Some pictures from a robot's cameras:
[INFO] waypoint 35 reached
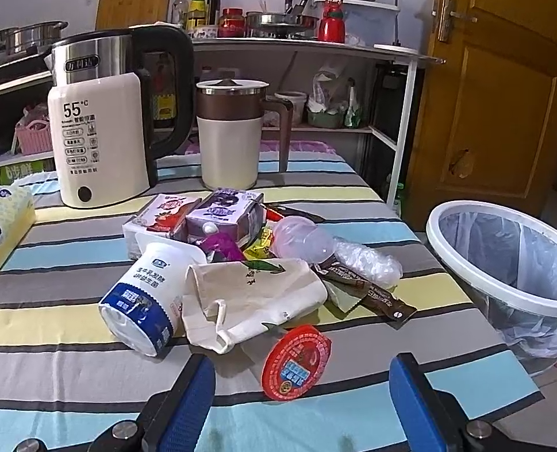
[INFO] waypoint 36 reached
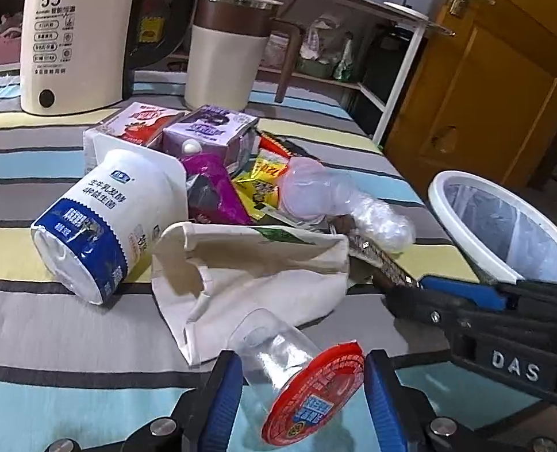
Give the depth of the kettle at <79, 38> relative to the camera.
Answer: approx. 0.276m
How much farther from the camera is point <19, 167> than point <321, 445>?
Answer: approx. 0.105m
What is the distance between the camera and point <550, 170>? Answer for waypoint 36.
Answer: approx. 2.366m
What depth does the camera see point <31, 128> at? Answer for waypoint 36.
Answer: approx. 0.280m
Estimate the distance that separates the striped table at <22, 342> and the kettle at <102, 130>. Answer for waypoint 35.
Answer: approx. 0.260m
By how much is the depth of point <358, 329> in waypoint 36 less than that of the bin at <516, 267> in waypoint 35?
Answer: 0.269m
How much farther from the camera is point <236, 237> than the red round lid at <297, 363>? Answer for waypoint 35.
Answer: approx. 0.121m
